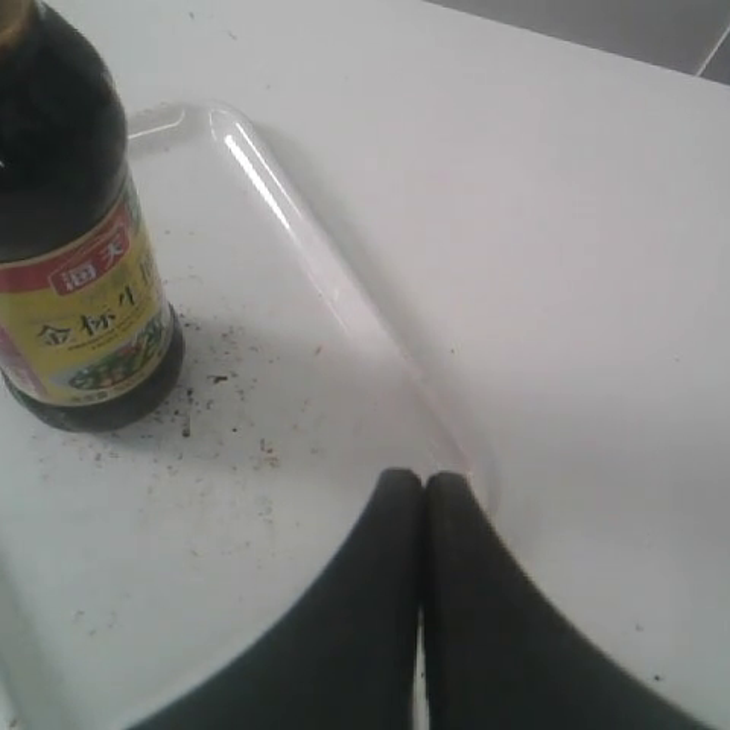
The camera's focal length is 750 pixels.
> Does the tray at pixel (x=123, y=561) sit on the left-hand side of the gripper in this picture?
yes
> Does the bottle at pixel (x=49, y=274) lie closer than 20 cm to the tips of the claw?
yes
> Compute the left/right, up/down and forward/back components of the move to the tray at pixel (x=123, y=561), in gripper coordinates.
11.1 cm left, 10.9 cm down, 13.7 cm forward
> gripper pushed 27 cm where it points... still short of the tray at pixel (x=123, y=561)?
no
